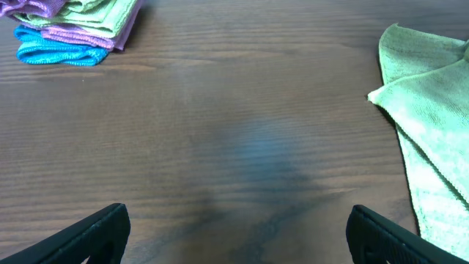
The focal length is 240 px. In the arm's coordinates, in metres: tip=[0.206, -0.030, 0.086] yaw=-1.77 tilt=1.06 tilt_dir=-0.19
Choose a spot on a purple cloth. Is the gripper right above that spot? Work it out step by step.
Purple cloth: at (67, 33)
Going straight down, the gripper lands at: (234, 253)
Gap right in the picture ≈ -0.185 m
Gap up in the picture ≈ 0.208 m
Picture right, in the arm's axes = (cos(yaw), sin(yaw)) = (cos(-1.77), sin(-1.77)) = (-0.198, -0.980)
Picture up, in the arm's axes = (-sin(yaw), cos(yaw)) = (0.980, -0.198)
Move = gap right × picture right + gap up × picture up = -0.185 × (-0.198, -0.980) + 0.208 × (0.980, -0.198) = (0.240, 0.140) m
Goal = tip + move = (0.206, -0.030) + (0.240, 0.140) = (0.446, 0.110) m
Length of the move = √(0.240² + 0.140²) = 0.278 m
Lined up (within 0.02 m)? 0.278 ≥ 0.02, so no
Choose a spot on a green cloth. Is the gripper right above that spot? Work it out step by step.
Green cloth: at (422, 95)
Going straight down, the gripper lands at: (234, 253)
Gap right in the picture ≈ 0.202 m
Gap up in the picture ≈ 0.155 m
Picture right, in the arm's axes = (cos(yaw), sin(yaw)) = (cos(-1.77), sin(-1.77)) = (-0.198, -0.980)
Picture up, in the arm's axes = (-sin(yaw), cos(yaw)) = (0.980, -0.198)
Move = gap right × picture right + gap up × picture up = 0.202 × (-0.198, -0.980) + 0.155 × (0.980, -0.198) = (0.112, -0.229) m
Goal = tip + move = (0.206, -0.030) + (0.112, -0.229) = (0.318, -0.259) m
Length of the move = √(0.112² + (-0.229)²) = 0.255 m
Lined up (within 0.02 m)? 0.255 ≥ 0.02, so no
